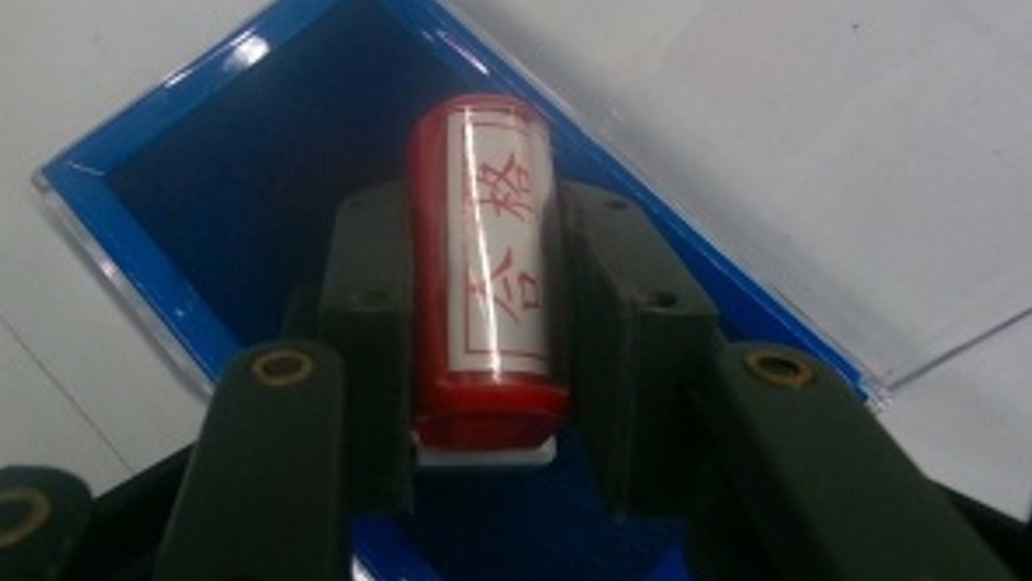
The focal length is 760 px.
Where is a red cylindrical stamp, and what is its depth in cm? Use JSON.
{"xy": [484, 215], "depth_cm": 9.4}
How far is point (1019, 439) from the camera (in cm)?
14.3
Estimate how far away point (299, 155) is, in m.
0.15
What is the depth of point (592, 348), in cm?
8.3
